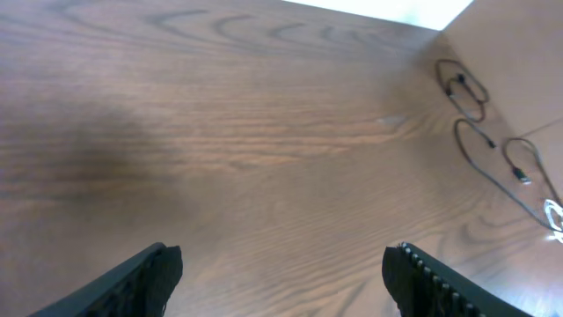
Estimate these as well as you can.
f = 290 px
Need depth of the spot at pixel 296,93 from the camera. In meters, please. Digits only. 0.466
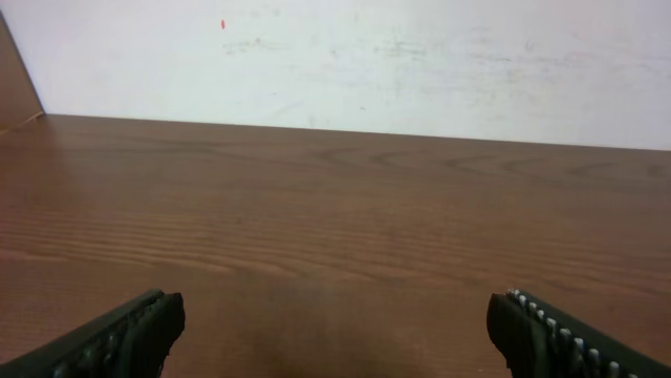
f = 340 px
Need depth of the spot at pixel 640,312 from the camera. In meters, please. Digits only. 0.305
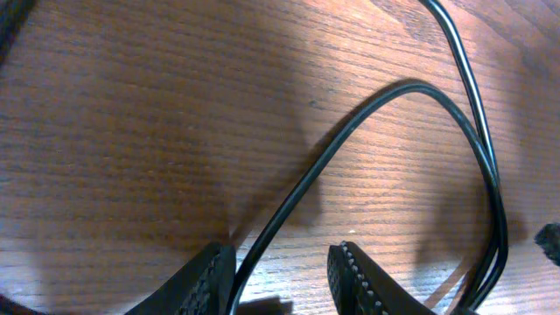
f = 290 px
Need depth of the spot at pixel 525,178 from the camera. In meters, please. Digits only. 0.162
